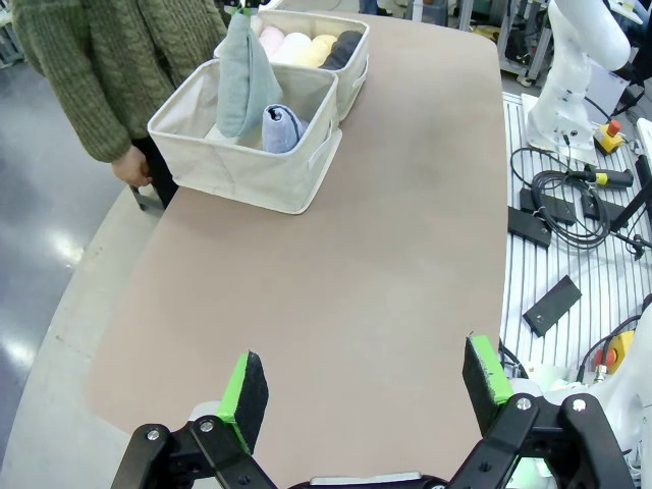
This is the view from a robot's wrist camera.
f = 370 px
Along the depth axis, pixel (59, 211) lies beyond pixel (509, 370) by 47 inches.
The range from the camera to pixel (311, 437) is 18 inches.
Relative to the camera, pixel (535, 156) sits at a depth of 33 inches.
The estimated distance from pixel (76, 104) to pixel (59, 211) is 63 inches.
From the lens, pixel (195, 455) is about 4 inches away.
